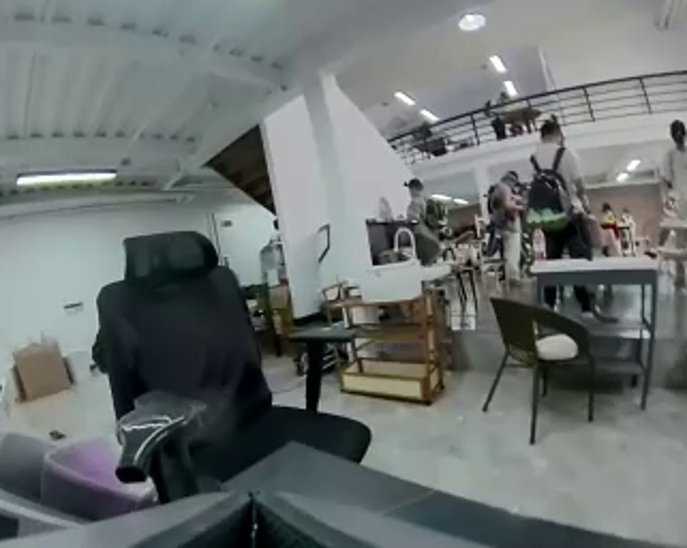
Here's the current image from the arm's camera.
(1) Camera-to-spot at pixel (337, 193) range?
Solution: 9 feet
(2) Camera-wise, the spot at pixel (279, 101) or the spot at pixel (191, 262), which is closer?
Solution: the spot at pixel (191, 262)
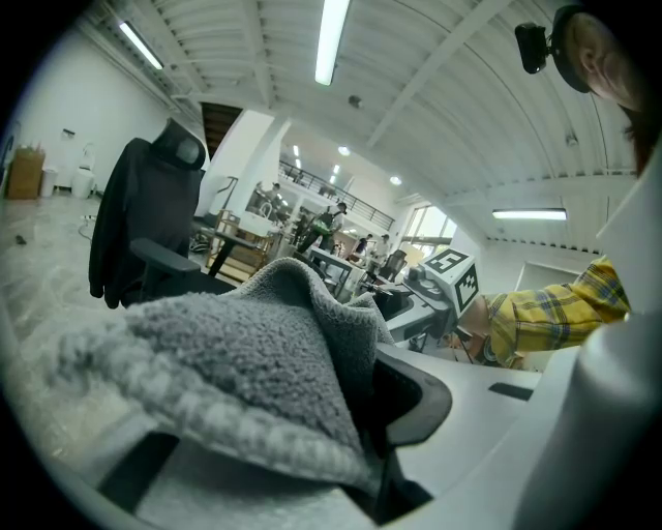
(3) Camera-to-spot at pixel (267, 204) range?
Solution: 8 feet
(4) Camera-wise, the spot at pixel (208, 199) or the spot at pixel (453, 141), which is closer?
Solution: the spot at pixel (453, 141)
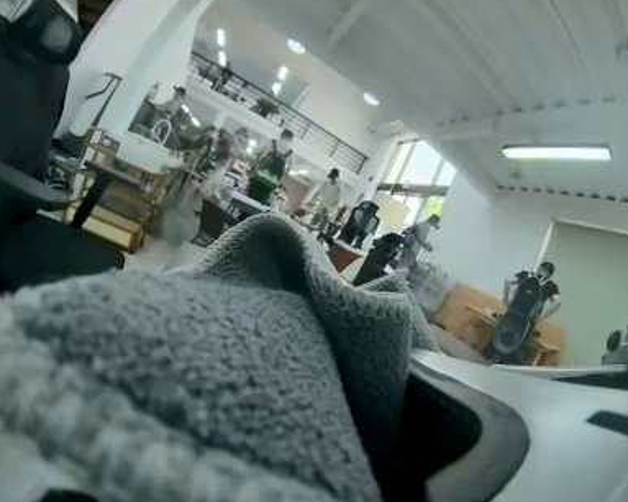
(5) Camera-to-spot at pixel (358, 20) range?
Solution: 6 feet
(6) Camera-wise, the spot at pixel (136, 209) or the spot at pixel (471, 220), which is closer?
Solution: the spot at pixel (136, 209)
